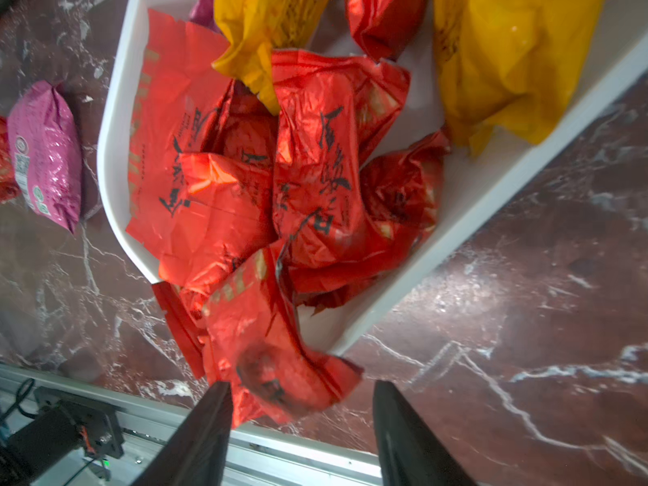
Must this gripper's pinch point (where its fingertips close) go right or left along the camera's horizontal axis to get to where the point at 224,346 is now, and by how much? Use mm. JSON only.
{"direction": "left", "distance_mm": 29}

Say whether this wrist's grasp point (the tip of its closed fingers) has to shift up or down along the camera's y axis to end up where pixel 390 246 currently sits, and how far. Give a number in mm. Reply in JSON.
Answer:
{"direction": "up", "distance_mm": 48}

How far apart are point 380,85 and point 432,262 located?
0.201 feet

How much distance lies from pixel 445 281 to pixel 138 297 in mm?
281

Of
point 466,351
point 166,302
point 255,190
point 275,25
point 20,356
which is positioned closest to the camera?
point 275,25

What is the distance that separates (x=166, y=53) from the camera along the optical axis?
11.5cm

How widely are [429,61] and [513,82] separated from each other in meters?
0.073

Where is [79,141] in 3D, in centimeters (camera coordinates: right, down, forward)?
(-23.2, -9.0, 23.7)

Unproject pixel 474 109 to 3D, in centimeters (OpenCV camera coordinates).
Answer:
(5.0, -4.2, 9.6)

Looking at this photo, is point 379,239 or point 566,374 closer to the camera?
point 379,239

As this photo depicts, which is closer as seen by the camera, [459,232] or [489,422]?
[459,232]

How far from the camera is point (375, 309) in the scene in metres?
0.108

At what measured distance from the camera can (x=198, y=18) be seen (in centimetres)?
11.2

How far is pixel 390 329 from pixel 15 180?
390 mm

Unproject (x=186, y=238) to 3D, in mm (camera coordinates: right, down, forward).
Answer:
(-60, -2, 112)

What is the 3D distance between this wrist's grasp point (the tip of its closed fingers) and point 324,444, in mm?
168

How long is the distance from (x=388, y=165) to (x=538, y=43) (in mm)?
50

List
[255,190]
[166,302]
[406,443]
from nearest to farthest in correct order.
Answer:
[406,443]
[255,190]
[166,302]

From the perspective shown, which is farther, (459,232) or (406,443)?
(459,232)

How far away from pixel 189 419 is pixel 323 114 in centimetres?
10.1

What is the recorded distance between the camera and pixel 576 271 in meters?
0.144

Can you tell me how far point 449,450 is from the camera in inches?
7.50

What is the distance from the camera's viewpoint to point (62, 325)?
1.095 feet

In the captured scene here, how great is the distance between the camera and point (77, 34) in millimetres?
210

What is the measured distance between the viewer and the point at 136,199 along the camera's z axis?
0.139m

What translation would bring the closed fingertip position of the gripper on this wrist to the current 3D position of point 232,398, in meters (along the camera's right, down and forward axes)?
(-0.026, 0.005, 0.004)

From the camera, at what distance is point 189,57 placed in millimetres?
111
